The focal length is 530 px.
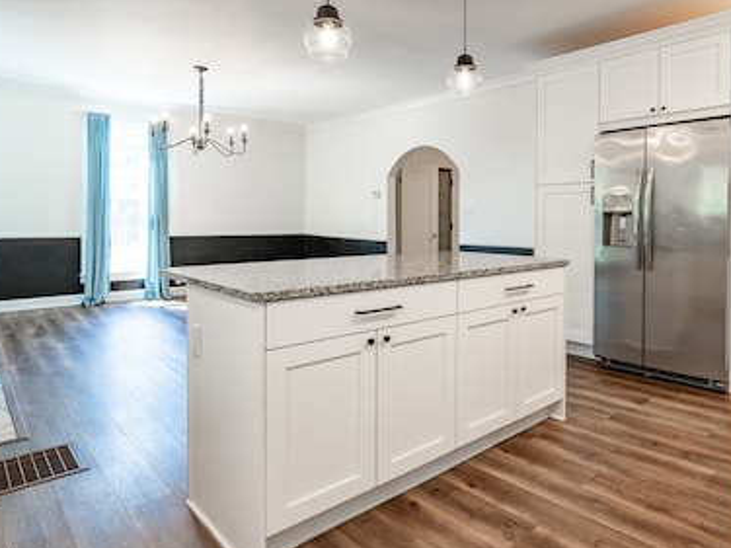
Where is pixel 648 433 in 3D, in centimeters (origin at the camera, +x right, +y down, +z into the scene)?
(152, 85, 273)

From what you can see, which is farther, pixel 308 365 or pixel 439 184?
pixel 439 184

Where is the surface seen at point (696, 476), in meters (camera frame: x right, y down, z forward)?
(1.49, 0.91, 2.27)

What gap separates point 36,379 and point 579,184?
13.8 feet

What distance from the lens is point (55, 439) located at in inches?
122

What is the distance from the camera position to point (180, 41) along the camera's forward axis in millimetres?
4437

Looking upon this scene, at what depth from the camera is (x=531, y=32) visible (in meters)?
3.76

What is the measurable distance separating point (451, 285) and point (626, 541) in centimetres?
114

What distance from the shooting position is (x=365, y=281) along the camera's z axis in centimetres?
197

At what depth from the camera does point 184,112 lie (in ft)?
24.2

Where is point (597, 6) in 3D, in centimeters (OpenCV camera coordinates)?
(156, -180, 323)

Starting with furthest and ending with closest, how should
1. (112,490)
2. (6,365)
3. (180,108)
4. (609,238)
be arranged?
1. (180,108)
2. (6,365)
3. (609,238)
4. (112,490)

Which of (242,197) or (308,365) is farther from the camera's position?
(242,197)

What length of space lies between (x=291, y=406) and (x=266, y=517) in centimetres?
35

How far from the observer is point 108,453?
289cm

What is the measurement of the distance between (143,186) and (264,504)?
6.31 meters

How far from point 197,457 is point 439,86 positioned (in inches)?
183

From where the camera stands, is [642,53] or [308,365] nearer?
[308,365]

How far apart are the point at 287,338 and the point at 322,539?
31.2 inches

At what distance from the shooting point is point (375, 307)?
2.03 metres

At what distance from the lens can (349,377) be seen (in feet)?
6.56

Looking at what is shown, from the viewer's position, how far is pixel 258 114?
25.5 feet

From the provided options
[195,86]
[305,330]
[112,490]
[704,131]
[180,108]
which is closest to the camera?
[305,330]
